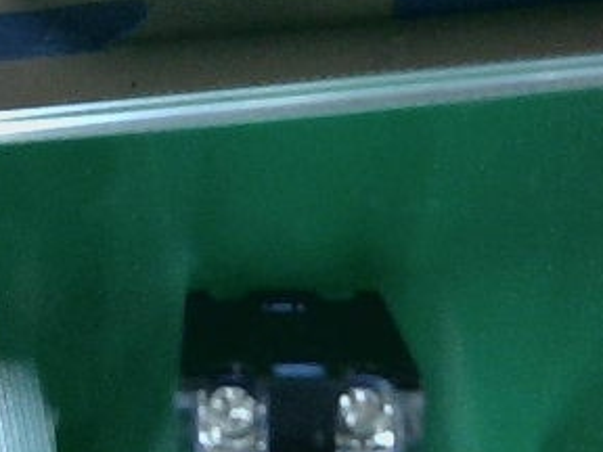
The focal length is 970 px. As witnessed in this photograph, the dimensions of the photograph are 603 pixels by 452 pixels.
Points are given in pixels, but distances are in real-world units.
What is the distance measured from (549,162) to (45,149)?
0.239 feet

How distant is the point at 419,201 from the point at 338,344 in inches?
0.99

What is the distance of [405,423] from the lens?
128 millimetres

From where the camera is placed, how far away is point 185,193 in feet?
0.459

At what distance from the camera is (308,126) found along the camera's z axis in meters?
0.139

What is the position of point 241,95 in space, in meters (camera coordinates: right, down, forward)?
(-0.009, -0.020, 0.144)

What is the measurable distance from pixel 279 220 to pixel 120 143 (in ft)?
0.085

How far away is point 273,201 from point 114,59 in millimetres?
72

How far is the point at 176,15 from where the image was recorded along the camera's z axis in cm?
19.9

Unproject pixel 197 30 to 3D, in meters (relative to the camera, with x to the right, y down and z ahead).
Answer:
(-0.022, -0.041, 0.200)

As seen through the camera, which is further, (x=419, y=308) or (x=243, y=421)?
(x=419, y=308)

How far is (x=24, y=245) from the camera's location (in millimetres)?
140

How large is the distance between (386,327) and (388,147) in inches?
1.01

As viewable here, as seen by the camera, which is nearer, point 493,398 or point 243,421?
point 243,421

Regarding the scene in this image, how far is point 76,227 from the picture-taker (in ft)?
0.458

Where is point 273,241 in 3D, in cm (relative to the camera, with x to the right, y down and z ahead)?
(-0.4, 0.2, 14.3)

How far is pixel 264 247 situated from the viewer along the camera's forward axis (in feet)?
0.470

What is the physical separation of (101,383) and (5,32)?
8.8 centimetres

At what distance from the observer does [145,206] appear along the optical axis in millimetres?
140

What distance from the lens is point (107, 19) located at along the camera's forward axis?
198 mm
